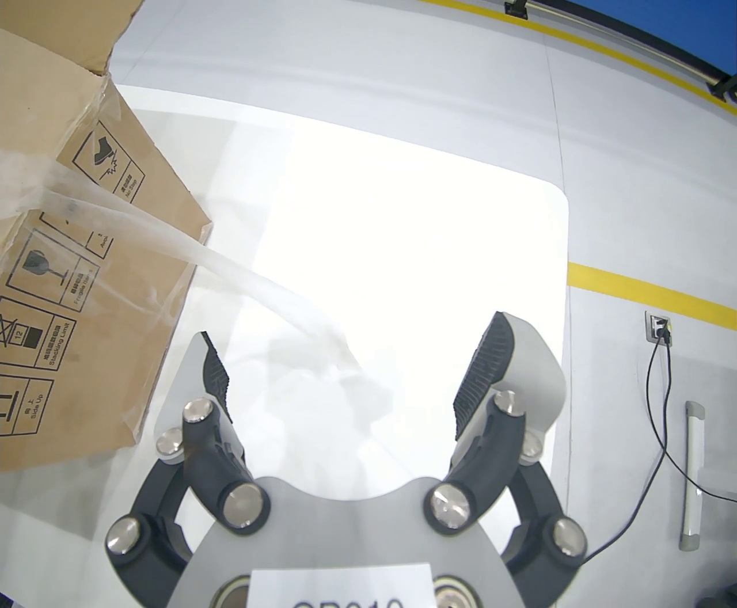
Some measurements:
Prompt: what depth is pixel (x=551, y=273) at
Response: 308 millimetres.

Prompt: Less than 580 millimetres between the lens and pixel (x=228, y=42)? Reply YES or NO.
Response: NO.

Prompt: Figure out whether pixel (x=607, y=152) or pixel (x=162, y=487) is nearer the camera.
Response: Pixel (x=162, y=487).

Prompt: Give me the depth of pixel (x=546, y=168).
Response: 1118 millimetres.

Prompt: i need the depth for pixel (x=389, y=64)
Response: 1243 millimetres.

